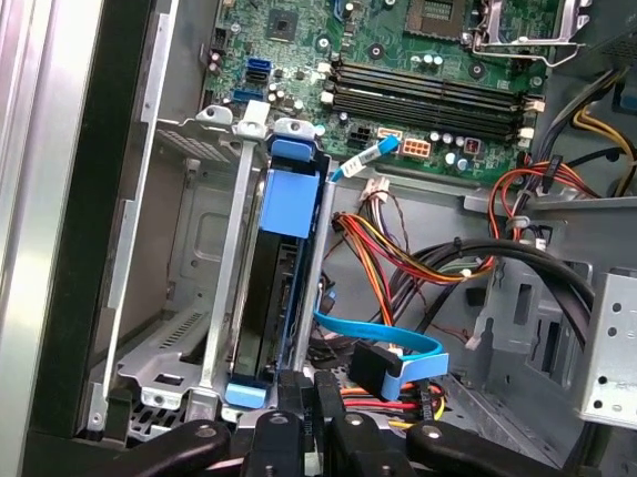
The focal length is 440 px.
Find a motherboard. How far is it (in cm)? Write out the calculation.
Pixel: (352, 38)
Opposite edges: (219, 14), (546, 69)
Span in pixels = sqrt((546 - 219)^2 + (69 - 14)^2) = 332 px
Real span: about 24.5 cm
Distance from the camera = focal length * real span / span in pixels = 440 * 24.5 / 332 = 32.5 cm
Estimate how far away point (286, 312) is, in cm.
19.2
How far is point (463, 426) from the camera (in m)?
0.25
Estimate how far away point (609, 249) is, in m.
0.23
